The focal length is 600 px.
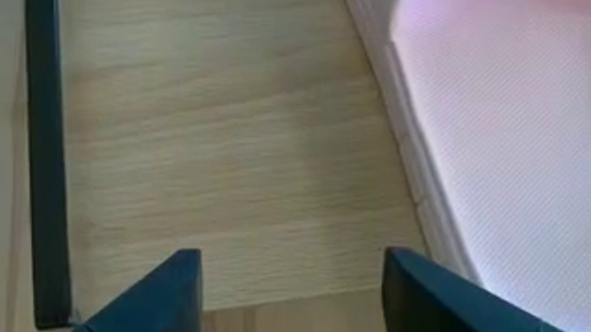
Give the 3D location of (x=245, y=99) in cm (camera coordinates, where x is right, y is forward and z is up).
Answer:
(-2.0, 23.2, 2.6)

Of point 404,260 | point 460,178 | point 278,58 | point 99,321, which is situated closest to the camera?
point 99,321

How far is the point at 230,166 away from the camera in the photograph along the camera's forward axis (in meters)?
0.223

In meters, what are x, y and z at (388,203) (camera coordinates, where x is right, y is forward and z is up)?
(0.033, 0.224, -0.014)

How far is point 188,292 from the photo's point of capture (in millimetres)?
85

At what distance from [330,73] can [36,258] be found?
129mm

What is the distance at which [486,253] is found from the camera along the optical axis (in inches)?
7.90

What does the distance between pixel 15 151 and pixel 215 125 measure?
0.201 meters

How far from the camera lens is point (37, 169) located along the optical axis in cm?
18.8

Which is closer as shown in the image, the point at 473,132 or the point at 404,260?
the point at 404,260

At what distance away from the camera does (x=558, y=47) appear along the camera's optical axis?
0.743 ft

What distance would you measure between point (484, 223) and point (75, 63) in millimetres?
162

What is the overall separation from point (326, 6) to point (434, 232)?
0.102 meters

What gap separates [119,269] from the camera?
20.7cm

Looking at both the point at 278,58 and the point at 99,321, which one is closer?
the point at 99,321

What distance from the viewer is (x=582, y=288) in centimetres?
20.1

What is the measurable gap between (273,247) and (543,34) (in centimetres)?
12.4

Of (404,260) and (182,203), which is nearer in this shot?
(404,260)

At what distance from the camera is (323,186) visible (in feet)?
0.734

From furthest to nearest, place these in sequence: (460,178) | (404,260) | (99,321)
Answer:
1. (460,178)
2. (404,260)
3. (99,321)

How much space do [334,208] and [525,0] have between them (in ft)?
0.333

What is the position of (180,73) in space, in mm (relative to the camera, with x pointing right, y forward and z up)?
(-45, 233, 36)

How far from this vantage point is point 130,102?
0.745 ft
